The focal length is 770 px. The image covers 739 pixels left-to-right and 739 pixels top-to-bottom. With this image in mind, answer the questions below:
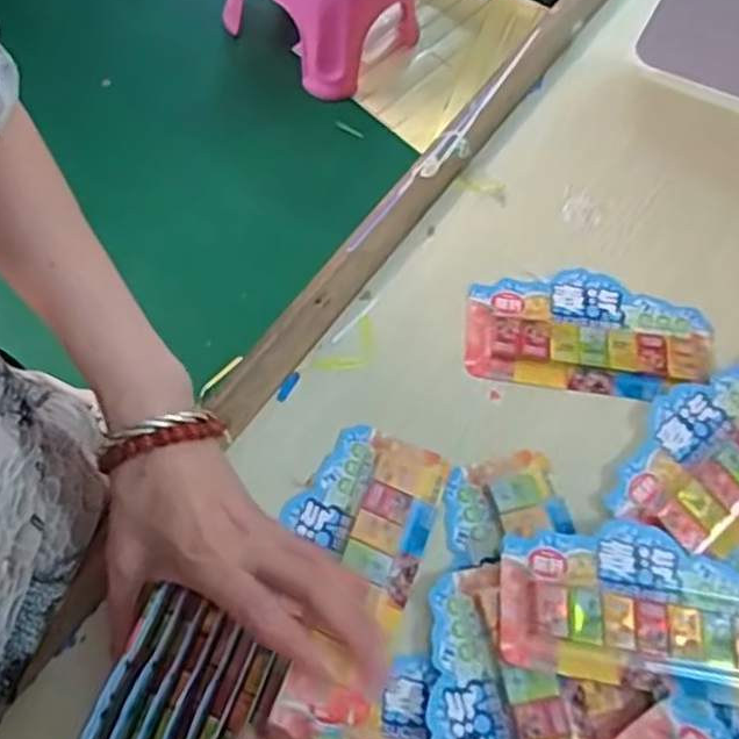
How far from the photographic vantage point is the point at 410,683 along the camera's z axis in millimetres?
424

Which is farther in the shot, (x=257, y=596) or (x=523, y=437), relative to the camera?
(x=523, y=437)

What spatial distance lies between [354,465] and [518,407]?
0.344 ft

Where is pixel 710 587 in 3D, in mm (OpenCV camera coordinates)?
(174, 110, 445)

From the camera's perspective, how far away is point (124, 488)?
14.58 inches

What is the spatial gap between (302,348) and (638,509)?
208mm

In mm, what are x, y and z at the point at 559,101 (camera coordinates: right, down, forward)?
(136, -194, 560)

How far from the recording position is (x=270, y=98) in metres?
1.377

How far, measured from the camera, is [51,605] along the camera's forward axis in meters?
0.387

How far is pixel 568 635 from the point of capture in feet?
1.364

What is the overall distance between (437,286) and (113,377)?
0.711ft

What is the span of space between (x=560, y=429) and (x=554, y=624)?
11.1 cm

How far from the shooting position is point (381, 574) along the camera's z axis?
43.3cm

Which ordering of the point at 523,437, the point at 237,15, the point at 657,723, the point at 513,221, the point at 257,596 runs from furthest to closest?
1. the point at 237,15
2. the point at 513,221
3. the point at 523,437
4. the point at 657,723
5. the point at 257,596

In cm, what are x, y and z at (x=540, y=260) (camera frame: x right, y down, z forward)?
(11.0, -7.2, 51.4)

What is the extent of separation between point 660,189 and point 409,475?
0.267 m

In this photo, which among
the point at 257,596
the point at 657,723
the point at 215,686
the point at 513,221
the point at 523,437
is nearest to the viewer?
the point at 257,596

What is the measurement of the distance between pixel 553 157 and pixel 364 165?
786 mm

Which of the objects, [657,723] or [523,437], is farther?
[523,437]

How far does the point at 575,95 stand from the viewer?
1.845ft

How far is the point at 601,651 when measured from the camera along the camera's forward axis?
1.374ft

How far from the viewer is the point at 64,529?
1.306 ft

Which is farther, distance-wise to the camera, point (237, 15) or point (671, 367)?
point (237, 15)
